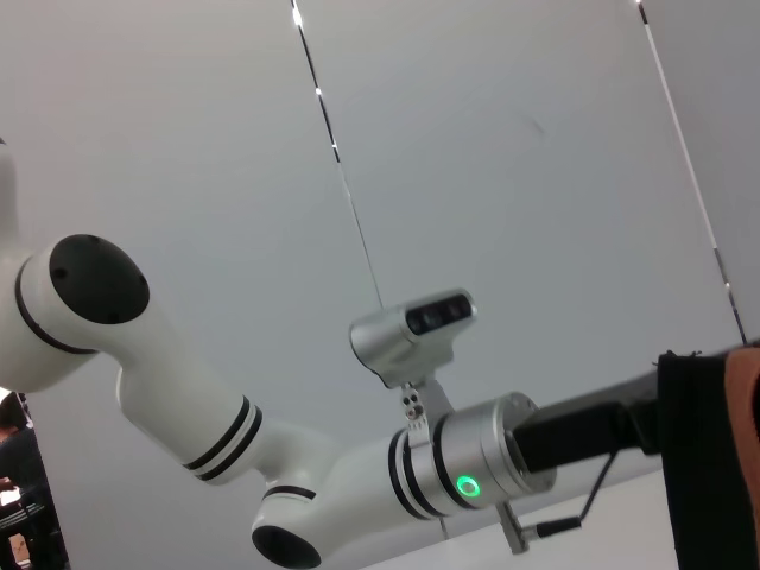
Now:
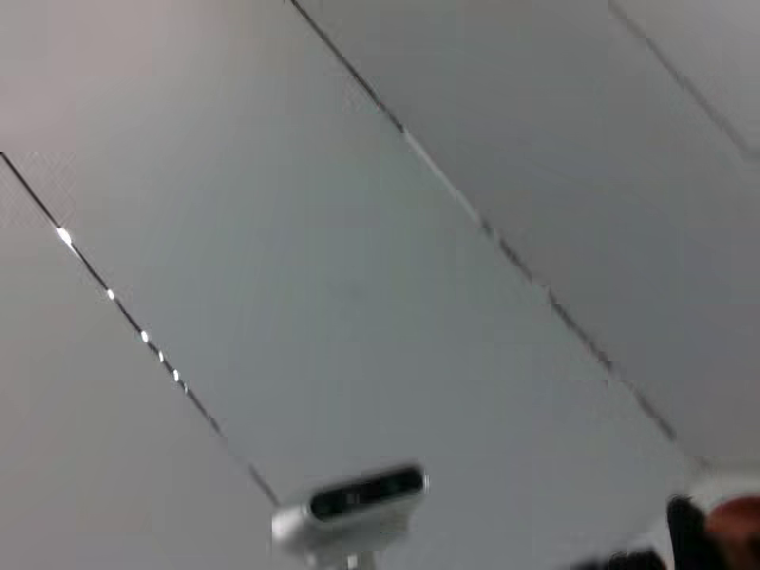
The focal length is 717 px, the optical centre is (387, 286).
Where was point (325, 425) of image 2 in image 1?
[449, 234]
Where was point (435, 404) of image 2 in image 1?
[555, 258]
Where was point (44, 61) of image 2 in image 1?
out of view
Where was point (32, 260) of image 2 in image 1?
out of view
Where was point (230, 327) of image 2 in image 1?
[399, 109]
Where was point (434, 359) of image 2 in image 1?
[571, 218]
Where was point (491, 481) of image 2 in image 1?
[576, 347]
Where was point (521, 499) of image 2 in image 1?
[597, 375]
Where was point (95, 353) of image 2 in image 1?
[274, 81]
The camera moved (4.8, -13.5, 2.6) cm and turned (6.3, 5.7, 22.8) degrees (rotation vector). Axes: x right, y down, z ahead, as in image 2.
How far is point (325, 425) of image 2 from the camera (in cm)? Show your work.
Match in image 1: (449, 234)
Lens distortion: small
Corrected for the turn = (449, 234) rotated by (-6.3, -5.7, -22.8) degrees = (370, 305)
Shift in y = 305 − 425 = -120 px
Pixels from centre = 305 − 286 = 19 px
Depth = (focal length × move down − pixels from centre × move ahead) / shift = (717 × (-13.5) − 19 × 2.6) / (-120) = (-9679.5 − 49.4) / (-120) = -9728.9 / (-120) = 81.1 cm
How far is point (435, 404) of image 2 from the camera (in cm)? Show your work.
Match in image 1: (555, 258)
Lens distortion: small
Corrected for the turn = (555, 258) rotated by (-6.3, -5.7, -22.8) degrees = (475, 287)
Shift in y = 287 − 404 = -117 px
Pixels from centre = 287 − 286 = 1 px
Depth = (focal length × move down − pixels from centre × move ahead) / shift = (717 × (-13.5) − 1 × 2.6) / (-117) = (-9679.5 − 2.6) / (-117) = -9682.1 / (-117) = 82.8 cm
